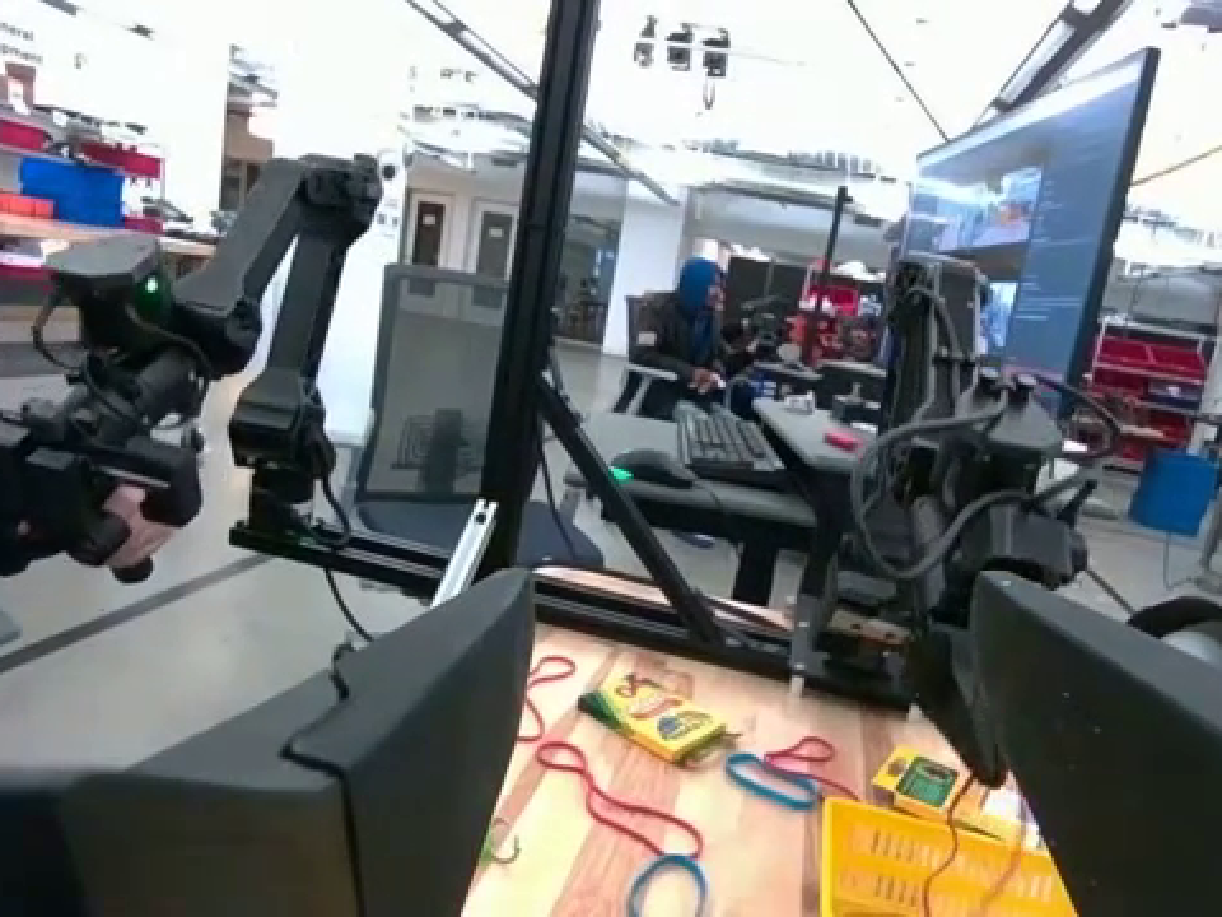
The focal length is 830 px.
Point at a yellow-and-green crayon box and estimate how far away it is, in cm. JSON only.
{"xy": [637, 709], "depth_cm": 65.1}
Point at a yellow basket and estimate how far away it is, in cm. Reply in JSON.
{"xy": [887, 849], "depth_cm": 48.7}
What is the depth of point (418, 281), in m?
2.076
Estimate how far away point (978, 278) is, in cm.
69.4
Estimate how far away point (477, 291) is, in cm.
220.6
